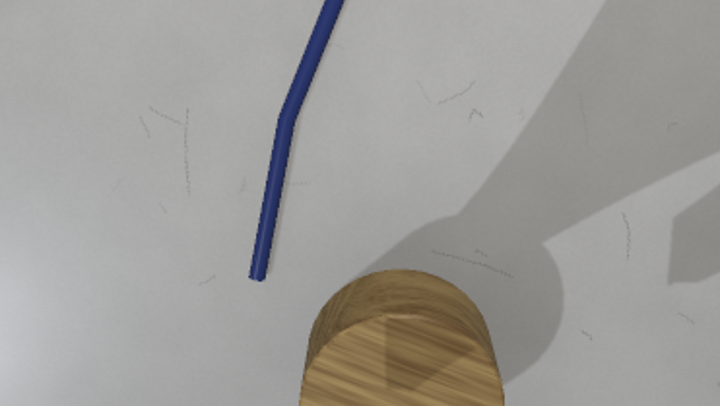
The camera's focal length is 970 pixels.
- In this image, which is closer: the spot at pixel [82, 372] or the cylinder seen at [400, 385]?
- the cylinder seen at [400, 385]
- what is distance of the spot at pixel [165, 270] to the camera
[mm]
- 243 mm
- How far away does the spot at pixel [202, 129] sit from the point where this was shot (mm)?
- 233 mm
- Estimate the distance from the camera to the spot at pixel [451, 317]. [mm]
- 219 mm
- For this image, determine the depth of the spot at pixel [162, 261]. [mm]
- 243 mm
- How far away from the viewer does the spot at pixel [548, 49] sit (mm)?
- 226 mm
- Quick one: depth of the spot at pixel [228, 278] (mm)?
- 244 mm
